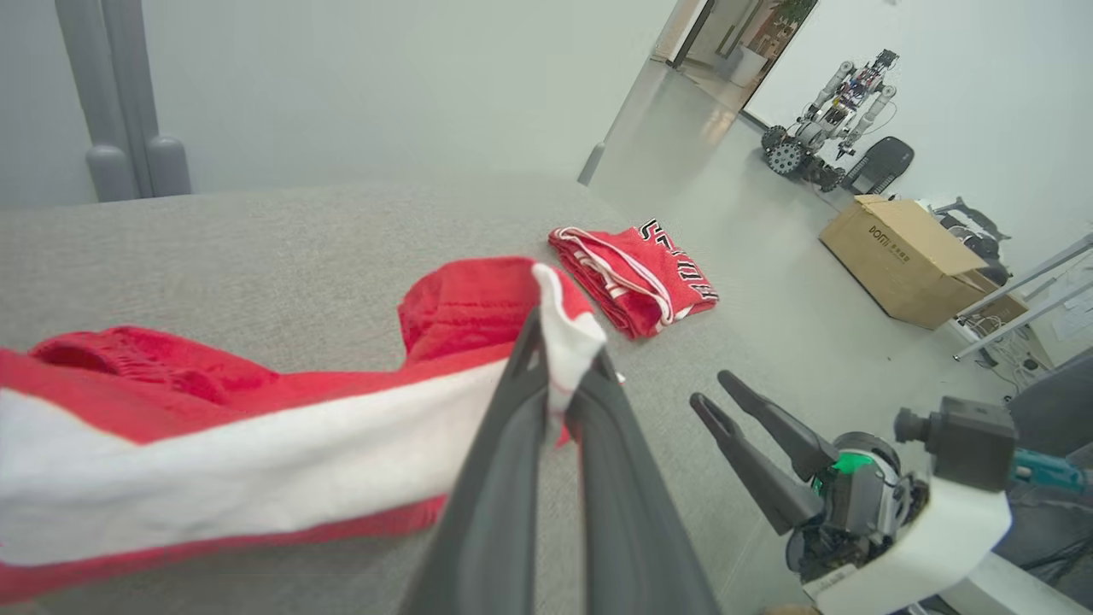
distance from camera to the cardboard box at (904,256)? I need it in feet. 5.9
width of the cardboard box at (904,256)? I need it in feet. 1.6
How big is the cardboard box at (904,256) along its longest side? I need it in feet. 2.2
